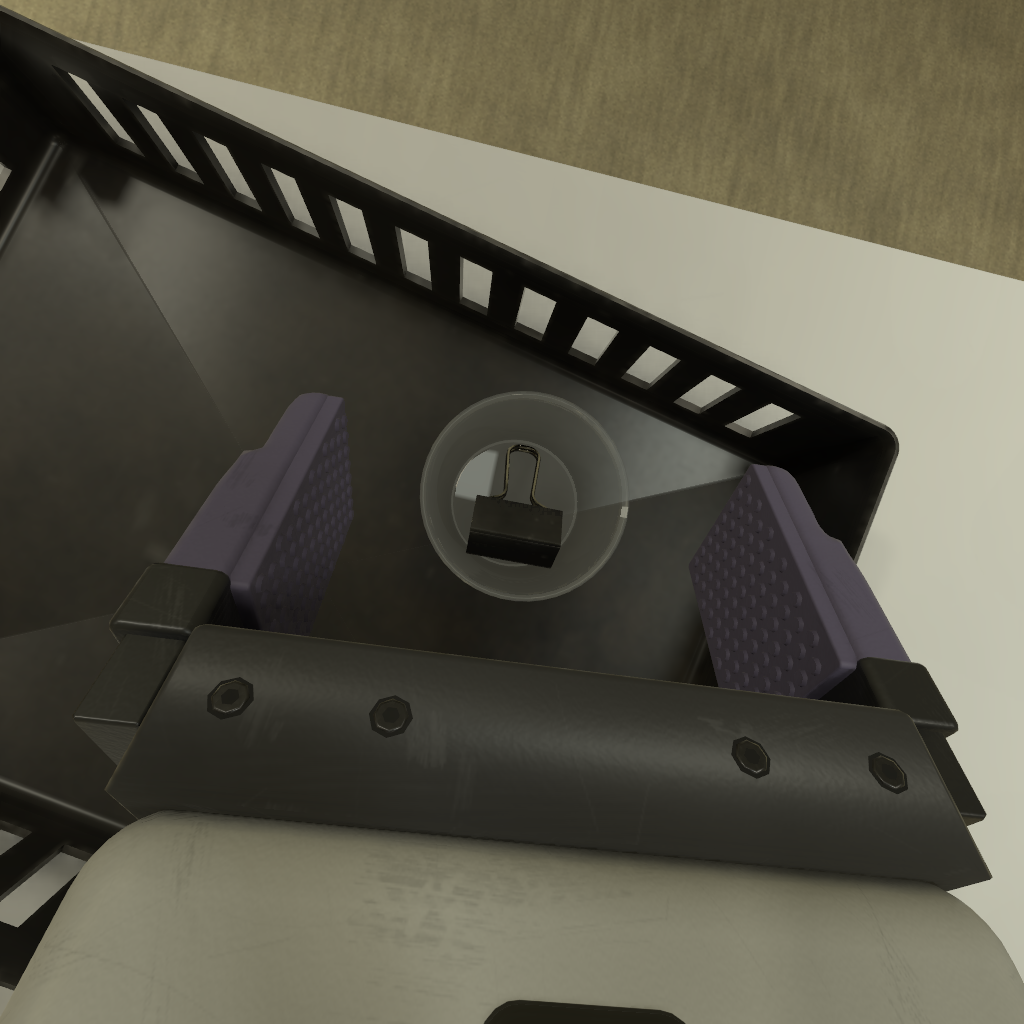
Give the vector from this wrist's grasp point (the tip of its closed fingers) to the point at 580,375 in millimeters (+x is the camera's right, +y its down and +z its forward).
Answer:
(23, -54, 96)

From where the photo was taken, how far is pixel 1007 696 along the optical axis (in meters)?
0.244

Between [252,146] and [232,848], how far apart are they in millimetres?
198

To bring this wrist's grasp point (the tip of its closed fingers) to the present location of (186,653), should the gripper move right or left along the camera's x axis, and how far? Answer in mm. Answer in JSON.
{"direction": "left", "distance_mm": 44}

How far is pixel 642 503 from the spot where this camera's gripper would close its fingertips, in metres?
0.110

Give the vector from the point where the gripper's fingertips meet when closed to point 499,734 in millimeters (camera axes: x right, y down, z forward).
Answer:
(-8, 31, -71)

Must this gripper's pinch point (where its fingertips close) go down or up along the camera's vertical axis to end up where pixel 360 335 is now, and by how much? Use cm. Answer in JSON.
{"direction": "up", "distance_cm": 6.9}

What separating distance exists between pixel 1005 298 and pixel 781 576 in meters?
0.263

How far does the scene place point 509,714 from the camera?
0.205 feet

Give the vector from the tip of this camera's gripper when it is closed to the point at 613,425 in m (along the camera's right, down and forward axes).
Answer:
(0.038, -0.033, 0.099)

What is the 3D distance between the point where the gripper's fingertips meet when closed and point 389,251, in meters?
0.123

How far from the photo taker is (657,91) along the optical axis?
3.388 ft

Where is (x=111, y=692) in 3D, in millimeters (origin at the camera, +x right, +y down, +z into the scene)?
(-49, 22, 64)

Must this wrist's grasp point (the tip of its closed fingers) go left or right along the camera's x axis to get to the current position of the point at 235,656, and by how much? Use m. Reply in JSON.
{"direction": "left", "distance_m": 0.039}

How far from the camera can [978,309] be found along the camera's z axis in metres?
0.251

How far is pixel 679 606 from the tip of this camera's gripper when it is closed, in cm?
12.7

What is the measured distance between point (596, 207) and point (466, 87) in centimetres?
102.3

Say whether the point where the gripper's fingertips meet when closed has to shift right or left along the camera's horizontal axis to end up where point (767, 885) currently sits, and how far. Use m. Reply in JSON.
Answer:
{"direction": "right", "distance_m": 0.020}

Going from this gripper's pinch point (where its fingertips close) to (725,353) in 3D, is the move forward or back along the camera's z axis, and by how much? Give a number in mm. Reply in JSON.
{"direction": "forward", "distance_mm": 40}

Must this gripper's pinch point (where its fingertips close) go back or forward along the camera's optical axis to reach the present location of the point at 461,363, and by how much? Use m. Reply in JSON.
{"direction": "forward", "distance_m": 0.094}
